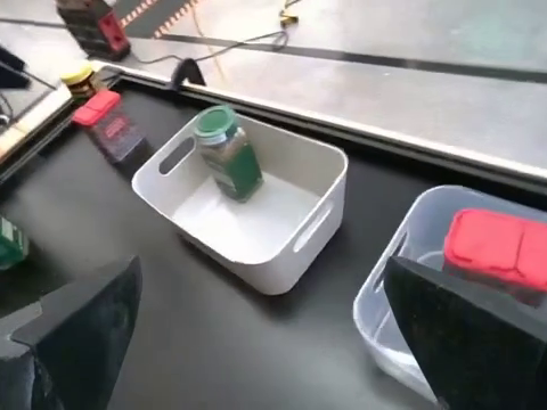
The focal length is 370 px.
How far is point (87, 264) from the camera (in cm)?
46.0
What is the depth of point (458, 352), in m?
0.076
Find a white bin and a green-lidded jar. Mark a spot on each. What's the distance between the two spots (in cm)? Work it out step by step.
White bin: at (318, 228), depth ≈ 33.3 cm
Green-lidded jar: at (226, 154), depth ≈ 37.6 cm
Gap in the image plane ≈ 11.1 cm
Depth gap = 37.6 - 33.3 = 4.3 cm
Total distance = sqrt(gap in the image plane^2 + depth gap^2) = sqrt(11.1^2 + 4.3^2) = 11.9 cm
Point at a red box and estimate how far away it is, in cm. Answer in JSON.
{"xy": [511, 251], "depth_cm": 23.5}
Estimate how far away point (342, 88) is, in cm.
197.0
